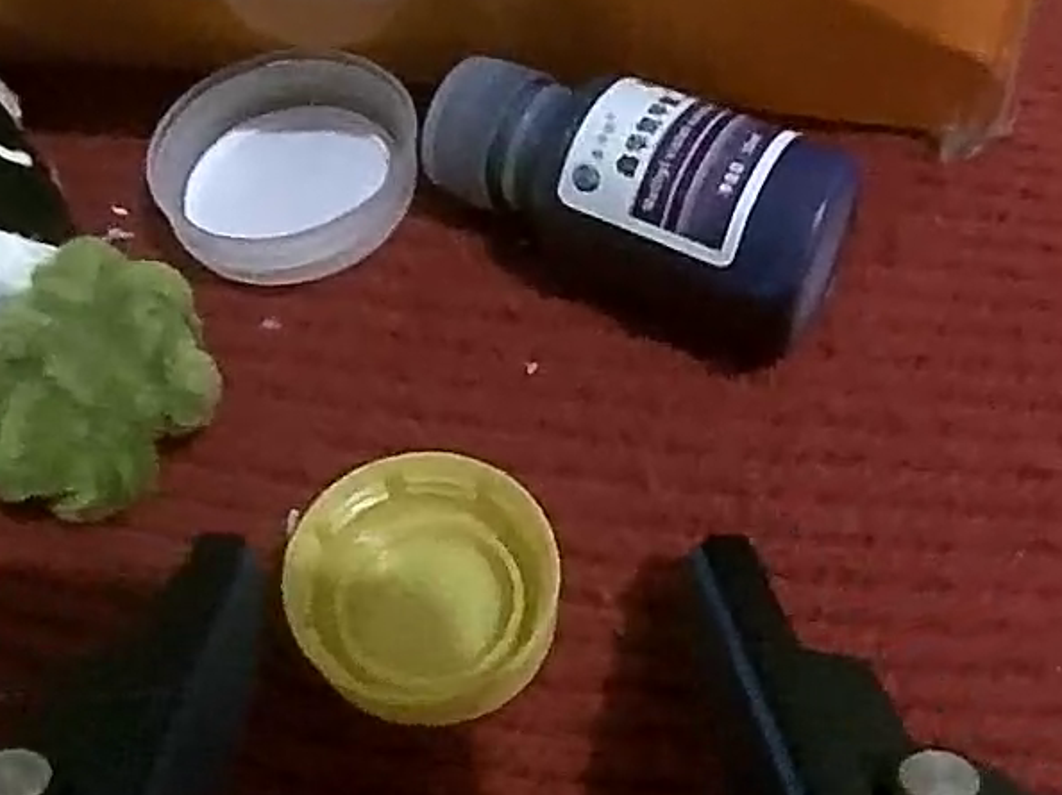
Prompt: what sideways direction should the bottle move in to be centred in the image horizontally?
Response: left

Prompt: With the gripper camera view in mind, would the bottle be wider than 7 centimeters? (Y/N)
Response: N

